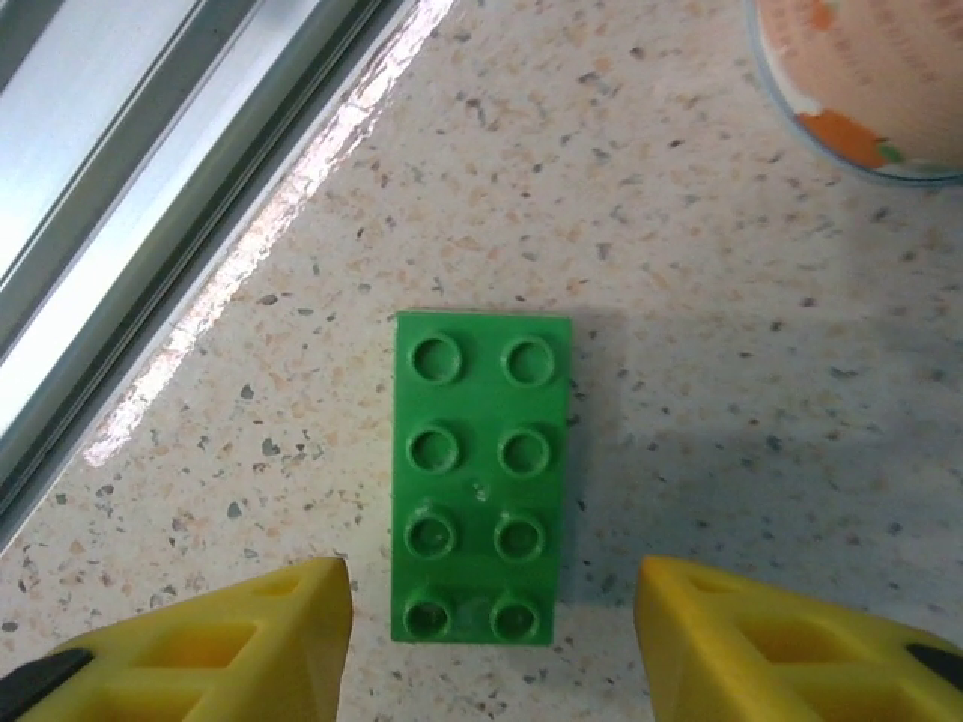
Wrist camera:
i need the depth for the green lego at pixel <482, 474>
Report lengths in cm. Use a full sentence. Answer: The depth of the green lego at pixel <482, 474> is 10.7 centimetres.
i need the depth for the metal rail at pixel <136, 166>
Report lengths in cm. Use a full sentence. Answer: The depth of the metal rail at pixel <136, 166> is 11.6 centimetres.
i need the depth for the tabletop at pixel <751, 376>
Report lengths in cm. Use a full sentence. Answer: The depth of the tabletop at pixel <751, 376> is 12.4 centimetres.
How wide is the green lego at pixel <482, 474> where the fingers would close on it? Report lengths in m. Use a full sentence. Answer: The green lego at pixel <482, 474> is approximately 0.031 metres in width.
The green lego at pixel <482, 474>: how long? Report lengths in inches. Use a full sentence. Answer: Taking its longest dimension, the green lego at pixel <482, 474> measures about 2.5 inches.
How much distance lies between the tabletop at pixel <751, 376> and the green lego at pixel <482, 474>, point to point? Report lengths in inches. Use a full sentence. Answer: The distance from the tabletop at pixel <751, 376> to the green lego at pixel <482, 474> is 2.4 inches.
